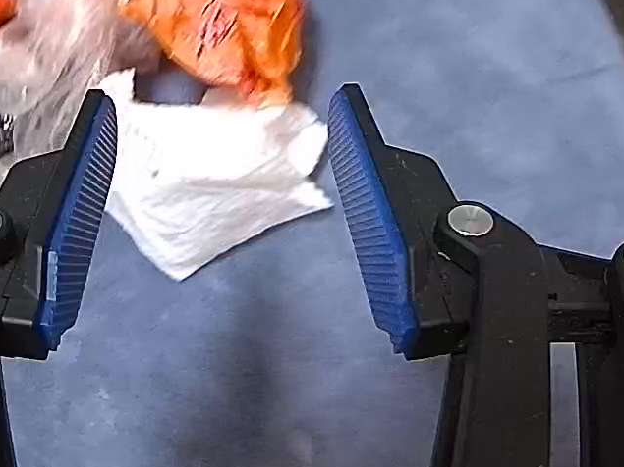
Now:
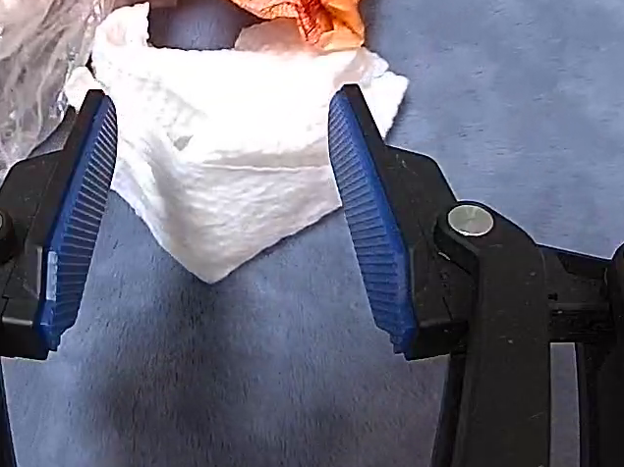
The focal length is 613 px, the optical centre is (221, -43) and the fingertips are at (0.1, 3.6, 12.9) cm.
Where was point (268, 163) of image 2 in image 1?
[215, 186]
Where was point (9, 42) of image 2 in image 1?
[30, 100]
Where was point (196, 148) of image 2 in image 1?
[164, 176]
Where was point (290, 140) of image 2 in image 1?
[232, 172]
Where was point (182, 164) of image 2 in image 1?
[154, 187]
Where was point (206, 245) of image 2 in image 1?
[173, 249]
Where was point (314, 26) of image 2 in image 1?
[254, 89]
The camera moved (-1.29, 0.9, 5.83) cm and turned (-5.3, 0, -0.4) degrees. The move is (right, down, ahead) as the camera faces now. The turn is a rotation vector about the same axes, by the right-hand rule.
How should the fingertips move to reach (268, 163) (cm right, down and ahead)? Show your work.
Same point in image 1: (215, 186)
Lens distortion: small
Corrected for the turn = (215, 186) rotated by (5.3, 0, 0.4) degrees = (214, 123)
Disparity in x = 214 - 268 = -54 px
Pixels from centre = 214 - 221 = -7 px
Depth = (focal length × move right - pixels from centre × move ahead) / disparity = (613 × (-1.29) - (-7) × 5.83) / (-54) = (-790.77 - (-40.81)) / (-54) = -749.96 / (-54) = 13.9 cm
Right of the camera ≈ 1.1 cm
Down from the camera ≈ 4.9 cm
Offset = (right, down, depth) - fingertips = (1.1, 4.9, 13.9) - (0.1, 3.6, 12.9) = (1.0, 1.3, 1.0) cm
Between the fingers? maybe
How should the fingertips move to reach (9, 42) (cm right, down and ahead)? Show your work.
Same point in image 1: (30, 100)
Lens distortion: too large to triangulate
Depth ≈ 14.9 cm
Right of the camera ≈ -5.4 cm
Down from the camera ≈ 2.2 cm
Offset = (right, down, depth) - fingertips = (-5.4, 2.2, 14.9) - (0.1, 3.6, 12.9) = (-5.5, -1.4, 2.0) cm
Between the fingers? no
